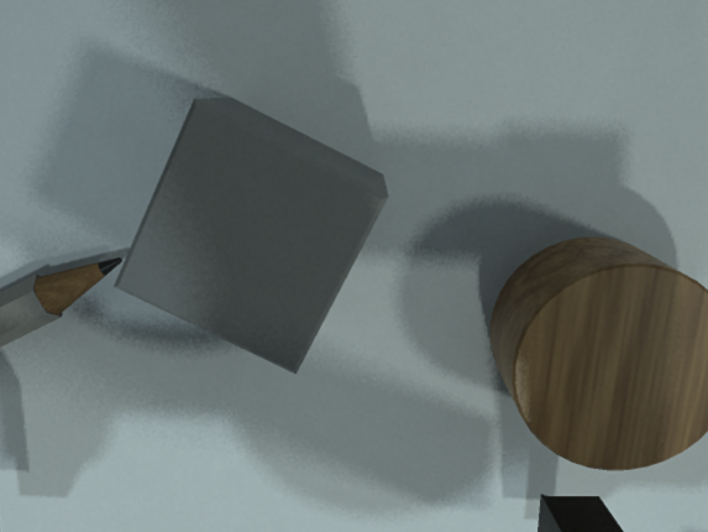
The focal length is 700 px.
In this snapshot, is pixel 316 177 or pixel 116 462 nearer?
pixel 316 177

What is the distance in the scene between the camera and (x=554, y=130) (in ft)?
0.442

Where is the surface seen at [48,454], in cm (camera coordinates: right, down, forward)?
(-6.7, 4.2, 15.2)

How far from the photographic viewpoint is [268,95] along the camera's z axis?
13.4 cm

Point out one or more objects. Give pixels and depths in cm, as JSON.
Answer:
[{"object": "cube", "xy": [252, 230], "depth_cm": 10.7}, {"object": "cylinder", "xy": [613, 353], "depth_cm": 12.1}]

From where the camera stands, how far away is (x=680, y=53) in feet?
0.431

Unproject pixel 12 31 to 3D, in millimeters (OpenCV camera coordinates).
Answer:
(-65, -44, 131)

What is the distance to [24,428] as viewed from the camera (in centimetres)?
15.1

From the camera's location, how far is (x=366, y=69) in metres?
0.132

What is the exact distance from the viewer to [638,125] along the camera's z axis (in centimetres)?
13.4

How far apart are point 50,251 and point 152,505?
0.060m

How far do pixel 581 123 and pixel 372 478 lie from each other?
0.084 meters

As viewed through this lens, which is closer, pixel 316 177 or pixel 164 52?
pixel 316 177

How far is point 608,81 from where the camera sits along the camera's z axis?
0.435 ft

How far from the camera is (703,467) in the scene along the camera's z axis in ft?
0.494

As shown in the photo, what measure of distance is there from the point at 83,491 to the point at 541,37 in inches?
5.27
